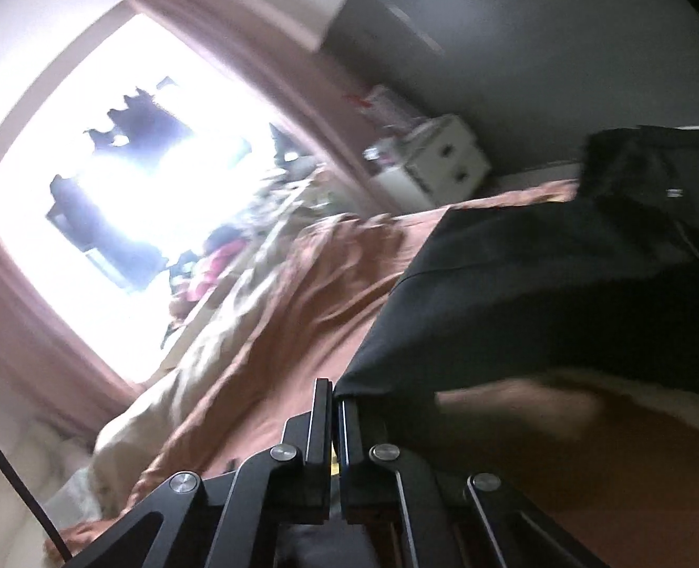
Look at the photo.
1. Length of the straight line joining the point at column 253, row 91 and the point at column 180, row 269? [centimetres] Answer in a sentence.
The actual distance between the point at column 253, row 91 and the point at column 180, row 269 is close to 123.6 cm.
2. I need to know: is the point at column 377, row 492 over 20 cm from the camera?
no
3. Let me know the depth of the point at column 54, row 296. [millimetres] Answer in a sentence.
The point at column 54, row 296 is at a depth of 1168 mm.
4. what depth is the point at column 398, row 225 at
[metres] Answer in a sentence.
The depth of the point at column 398, row 225 is 0.733 m.
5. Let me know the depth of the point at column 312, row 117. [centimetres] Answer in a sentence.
The point at column 312, row 117 lies at roughly 146.9 cm from the camera.
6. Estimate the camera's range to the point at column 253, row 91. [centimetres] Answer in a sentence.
The distance from the camera to the point at column 253, row 91 is 140.1 cm.
